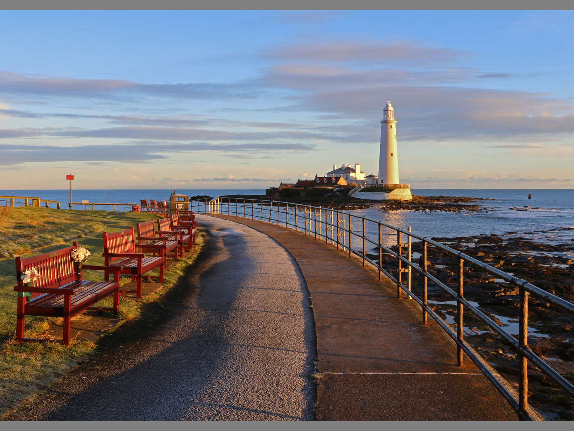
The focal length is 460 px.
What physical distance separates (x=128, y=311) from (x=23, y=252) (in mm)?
5464

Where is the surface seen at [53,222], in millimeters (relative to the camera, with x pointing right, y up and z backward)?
(-8649, -277, -16962)

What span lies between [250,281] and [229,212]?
21104mm

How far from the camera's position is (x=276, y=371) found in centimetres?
431

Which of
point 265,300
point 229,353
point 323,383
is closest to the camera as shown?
point 323,383

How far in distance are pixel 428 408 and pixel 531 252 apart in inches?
1029

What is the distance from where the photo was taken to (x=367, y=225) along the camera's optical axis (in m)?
43.8

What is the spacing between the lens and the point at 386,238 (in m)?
34.3

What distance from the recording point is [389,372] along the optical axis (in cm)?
417

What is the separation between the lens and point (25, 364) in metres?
4.33

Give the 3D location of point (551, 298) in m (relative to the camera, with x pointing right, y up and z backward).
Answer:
(1.65, -0.52, -2.89)

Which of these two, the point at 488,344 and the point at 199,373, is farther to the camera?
the point at 488,344

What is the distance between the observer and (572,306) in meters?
2.64

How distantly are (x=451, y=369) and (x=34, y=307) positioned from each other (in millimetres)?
4315

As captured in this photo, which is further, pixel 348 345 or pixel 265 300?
pixel 265 300

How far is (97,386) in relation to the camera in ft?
13.1

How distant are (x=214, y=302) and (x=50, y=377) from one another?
300cm

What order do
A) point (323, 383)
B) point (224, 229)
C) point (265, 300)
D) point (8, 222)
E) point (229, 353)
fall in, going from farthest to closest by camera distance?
point (224, 229), point (8, 222), point (265, 300), point (229, 353), point (323, 383)

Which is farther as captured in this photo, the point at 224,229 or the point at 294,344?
the point at 224,229

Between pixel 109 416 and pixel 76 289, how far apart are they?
101 inches

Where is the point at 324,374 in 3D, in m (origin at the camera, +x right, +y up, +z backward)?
(0.34, -1.43, -4.17)

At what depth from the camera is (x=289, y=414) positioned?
3487mm

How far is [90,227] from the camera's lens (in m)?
16.5
